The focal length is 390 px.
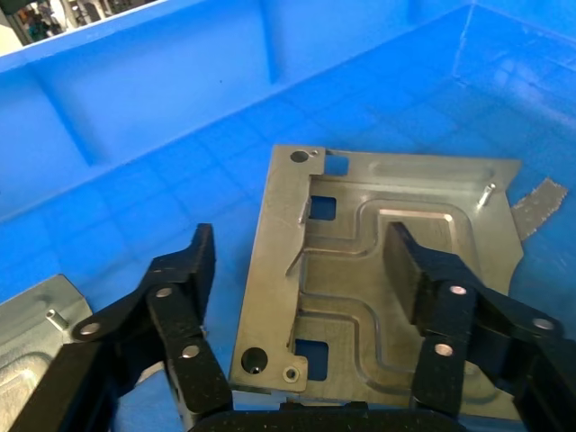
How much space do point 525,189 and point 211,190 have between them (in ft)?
0.702

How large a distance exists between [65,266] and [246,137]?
160 mm

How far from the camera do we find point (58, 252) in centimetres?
24.8

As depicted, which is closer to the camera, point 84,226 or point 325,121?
point 84,226

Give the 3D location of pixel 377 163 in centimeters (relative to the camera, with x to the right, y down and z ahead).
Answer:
(5.5, -3.2, 24.4)

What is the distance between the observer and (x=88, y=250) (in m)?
0.248

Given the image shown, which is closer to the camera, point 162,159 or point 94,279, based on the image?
point 94,279

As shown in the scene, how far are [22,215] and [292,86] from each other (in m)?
0.240

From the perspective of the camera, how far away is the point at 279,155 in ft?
0.767

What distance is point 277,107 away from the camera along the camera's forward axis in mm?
335

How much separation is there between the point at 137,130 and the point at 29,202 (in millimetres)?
93

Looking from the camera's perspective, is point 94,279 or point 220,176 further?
point 220,176

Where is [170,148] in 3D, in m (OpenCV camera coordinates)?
(-0.093, -0.054, 0.308)

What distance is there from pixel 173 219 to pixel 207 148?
72 millimetres

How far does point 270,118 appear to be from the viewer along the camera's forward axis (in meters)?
0.326

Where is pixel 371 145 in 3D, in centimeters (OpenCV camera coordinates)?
(6.3, -5.4, 30.0)

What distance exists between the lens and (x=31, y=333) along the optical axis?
208 millimetres

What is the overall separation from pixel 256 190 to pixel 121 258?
0.101 m

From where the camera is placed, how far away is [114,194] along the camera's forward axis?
279mm

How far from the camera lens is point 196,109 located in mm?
311

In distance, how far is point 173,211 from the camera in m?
0.267
